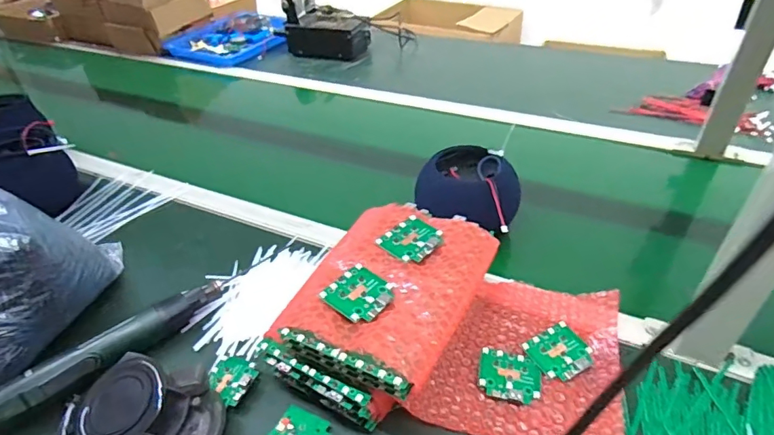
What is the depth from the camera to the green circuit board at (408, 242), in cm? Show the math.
Edges: (374, 243), (443, 237)
Actual size across the view ≈ 7.0 cm
Apparent size = √((443 - 374)² + (243 - 237)²) = 69 px
Focal length ≈ 480 px
Depth = focal length × actual size / apparent size = 480 × 7.0 / 69 = 48.7 cm
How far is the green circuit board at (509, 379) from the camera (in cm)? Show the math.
Edges: (478, 369), (541, 384)
Actual size across the view ≈ 6.4 cm
Apparent size = √((541 - 478)² + (384 - 369)²) = 65 px
Depth = focal length × actual size / apparent size = 480 × 6.4 / 65 = 47.3 cm
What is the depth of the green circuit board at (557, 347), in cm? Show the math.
Edges: (538, 367), (583, 339)
Actual size across the view ≈ 5.3 cm
Apparent size = √((583 - 538)² + (367 - 339)²) = 53 px
Depth = focal length × actual size / apparent size = 480 × 5.3 / 53 = 48.0 cm
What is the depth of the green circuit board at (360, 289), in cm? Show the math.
Edges: (339, 315), (380, 276)
Actual size across the view ≈ 5.1 cm
Apparent size = √((380 - 339)² + (315 - 276)²) = 57 px
Depth = focal length × actual size / apparent size = 480 × 5.1 / 57 = 42.9 cm
